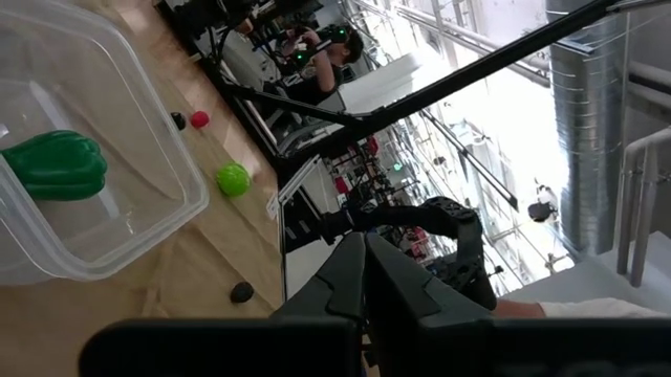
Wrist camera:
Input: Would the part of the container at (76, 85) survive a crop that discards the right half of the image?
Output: yes
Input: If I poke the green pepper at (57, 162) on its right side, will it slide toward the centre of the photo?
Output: no
